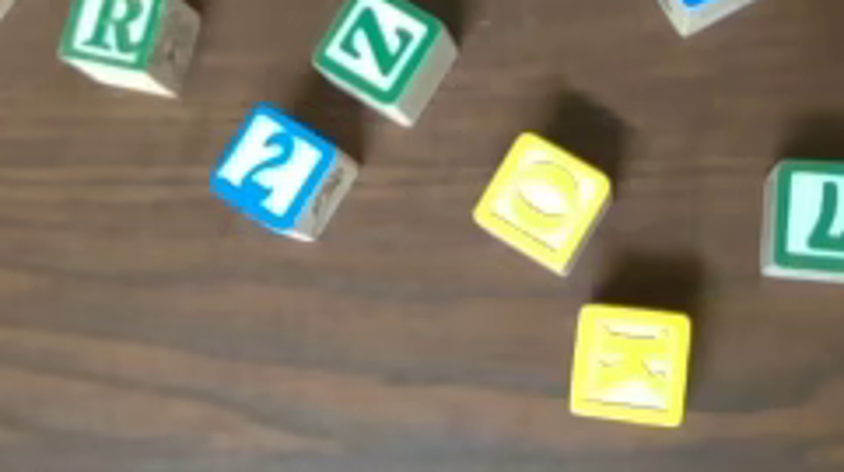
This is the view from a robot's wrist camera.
Not the length, the width: how wide is the yellow block at x=632, y=340, in mm?
29 millimeters.
